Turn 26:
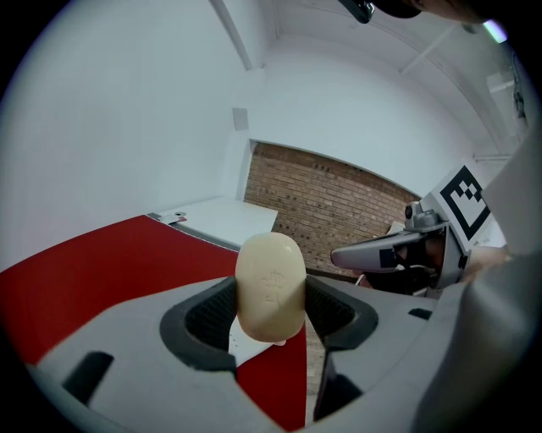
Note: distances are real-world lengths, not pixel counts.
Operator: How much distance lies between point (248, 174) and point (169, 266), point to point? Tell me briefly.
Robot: Straight-line distance, point (248, 174) to point (169, 266): 1.33 meters.
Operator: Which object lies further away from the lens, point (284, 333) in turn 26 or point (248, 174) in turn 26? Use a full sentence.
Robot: Ranking point (284, 333) in turn 26 and point (248, 174) in turn 26 by depth, the farther comes out as point (248, 174) in turn 26.
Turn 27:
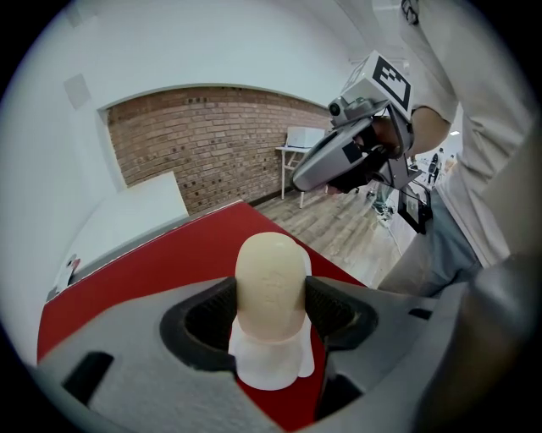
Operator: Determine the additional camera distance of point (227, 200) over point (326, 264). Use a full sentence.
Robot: Compared with point (326, 264), point (227, 200) is farther from the lens by 1.35 meters.
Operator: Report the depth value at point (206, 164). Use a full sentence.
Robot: The camera sees point (206, 164) at a depth of 1.19 meters.
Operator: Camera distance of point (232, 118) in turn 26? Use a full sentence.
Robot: The range from the camera to point (232, 118) in turn 26 is 1.04 meters.
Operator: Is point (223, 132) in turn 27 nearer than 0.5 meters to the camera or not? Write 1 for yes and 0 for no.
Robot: 0
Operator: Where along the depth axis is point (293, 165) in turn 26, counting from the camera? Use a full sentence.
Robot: Point (293, 165) in turn 26 lies at roughly 1.38 meters from the camera.
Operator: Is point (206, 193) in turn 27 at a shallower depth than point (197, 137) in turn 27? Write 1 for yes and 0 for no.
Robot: 0
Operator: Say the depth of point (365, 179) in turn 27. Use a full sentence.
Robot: In camera coordinates, point (365, 179) in turn 27 has a depth of 0.17 meters.
